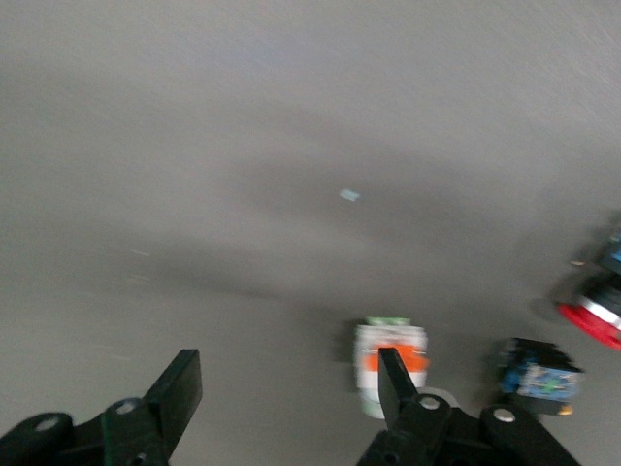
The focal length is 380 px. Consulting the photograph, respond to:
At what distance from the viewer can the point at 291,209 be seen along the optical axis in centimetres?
21.8

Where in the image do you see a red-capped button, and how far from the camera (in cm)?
[589,316], 22.9 cm

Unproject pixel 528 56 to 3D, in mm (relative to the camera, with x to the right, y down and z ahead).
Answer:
(107, -90, 186)

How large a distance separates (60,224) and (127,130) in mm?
75

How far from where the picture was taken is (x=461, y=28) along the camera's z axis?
18.1 centimetres

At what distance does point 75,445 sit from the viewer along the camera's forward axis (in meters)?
0.102

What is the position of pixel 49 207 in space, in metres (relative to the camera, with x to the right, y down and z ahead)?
(-0.155, -0.018, 0.218)

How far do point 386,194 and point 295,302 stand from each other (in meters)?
0.090

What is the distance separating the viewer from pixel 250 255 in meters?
0.231

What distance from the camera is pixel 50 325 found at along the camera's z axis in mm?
252

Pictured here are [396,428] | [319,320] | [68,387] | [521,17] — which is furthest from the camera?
[68,387]

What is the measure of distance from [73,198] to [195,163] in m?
0.077

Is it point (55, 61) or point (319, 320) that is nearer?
point (55, 61)

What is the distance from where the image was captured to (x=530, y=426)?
0.318 ft

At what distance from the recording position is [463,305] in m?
0.245

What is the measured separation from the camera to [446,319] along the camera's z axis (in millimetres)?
250

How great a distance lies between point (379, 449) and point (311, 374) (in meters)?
0.193

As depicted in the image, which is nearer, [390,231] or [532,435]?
[532,435]

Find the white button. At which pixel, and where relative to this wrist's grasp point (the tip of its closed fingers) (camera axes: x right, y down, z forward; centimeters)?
(393, 336), offset (5.9, -0.2, 6.4)
